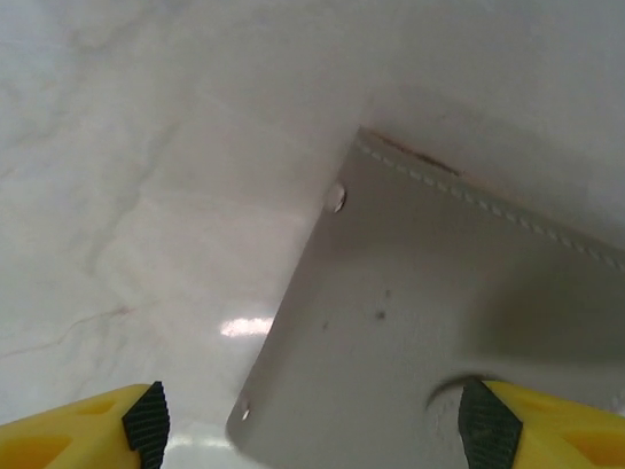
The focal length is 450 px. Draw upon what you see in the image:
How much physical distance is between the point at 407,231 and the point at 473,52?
0.040 meters

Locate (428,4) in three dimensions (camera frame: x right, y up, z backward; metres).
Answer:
(0.024, 0.048, -0.094)

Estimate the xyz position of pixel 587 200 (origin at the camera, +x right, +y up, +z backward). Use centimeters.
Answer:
(6.0, 0.8, -9.9)

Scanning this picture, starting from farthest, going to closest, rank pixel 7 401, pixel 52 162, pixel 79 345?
pixel 7 401 → pixel 79 345 → pixel 52 162

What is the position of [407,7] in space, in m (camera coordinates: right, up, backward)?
(0.020, 0.048, -0.095)

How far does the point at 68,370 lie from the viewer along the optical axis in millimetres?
172

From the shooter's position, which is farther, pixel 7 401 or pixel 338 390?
pixel 7 401

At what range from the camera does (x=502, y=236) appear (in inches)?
3.73

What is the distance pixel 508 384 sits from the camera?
8.5cm

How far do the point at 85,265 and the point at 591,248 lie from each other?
0.475 ft

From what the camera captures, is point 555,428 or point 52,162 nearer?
point 555,428

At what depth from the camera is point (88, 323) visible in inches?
6.26

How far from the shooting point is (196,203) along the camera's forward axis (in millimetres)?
127

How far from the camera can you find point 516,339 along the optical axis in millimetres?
102

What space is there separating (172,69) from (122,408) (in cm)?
8.2

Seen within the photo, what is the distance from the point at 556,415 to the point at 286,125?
0.083m

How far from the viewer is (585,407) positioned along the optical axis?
7.6 cm

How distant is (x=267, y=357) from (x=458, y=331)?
0.052m

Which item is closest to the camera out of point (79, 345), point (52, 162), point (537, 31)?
point (537, 31)

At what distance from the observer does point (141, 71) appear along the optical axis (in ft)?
0.386

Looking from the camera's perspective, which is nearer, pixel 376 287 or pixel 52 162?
pixel 376 287

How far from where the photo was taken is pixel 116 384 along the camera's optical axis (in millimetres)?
167

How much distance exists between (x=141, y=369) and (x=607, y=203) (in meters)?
0.150
